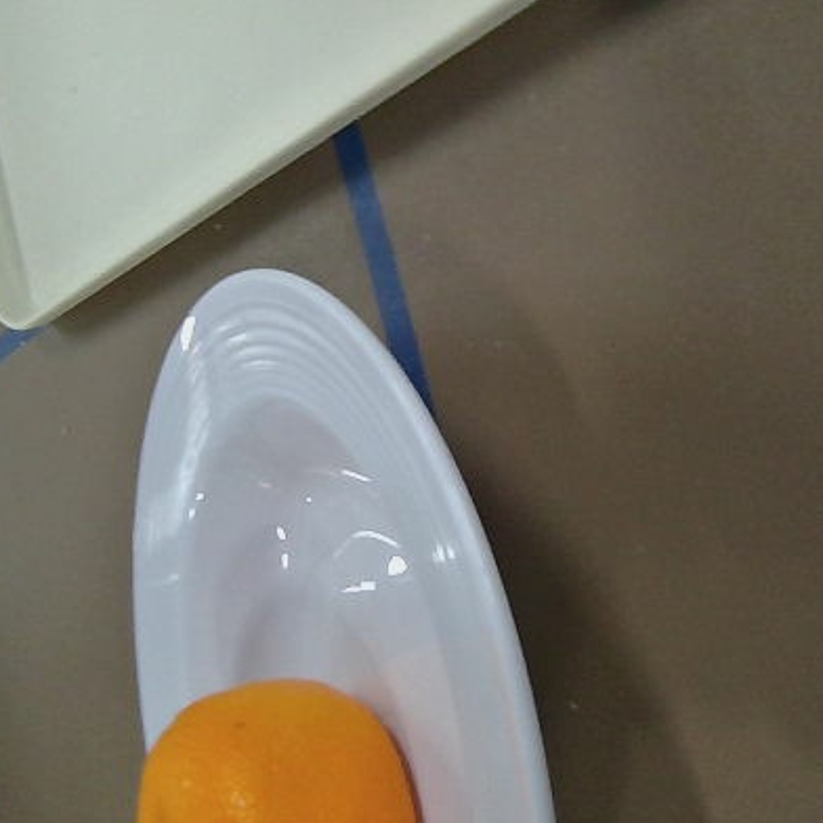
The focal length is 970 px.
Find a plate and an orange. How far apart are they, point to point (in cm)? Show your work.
Plate: at (324, 528), depth ≈ 24.9 cm
Orange: at (282, 811), depth ≈ 20.0 cm
Gap in the image plane ≈ 5.3 cm
Depth gap = 24.9 − 20.0 = 4.9 cm
Distance = √(gap in the image plane² + depth gap²) = √(5.3² + 4.9²) = 7.2 cm
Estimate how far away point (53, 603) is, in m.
0.405
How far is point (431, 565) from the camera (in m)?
0.181
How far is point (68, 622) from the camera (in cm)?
39.8
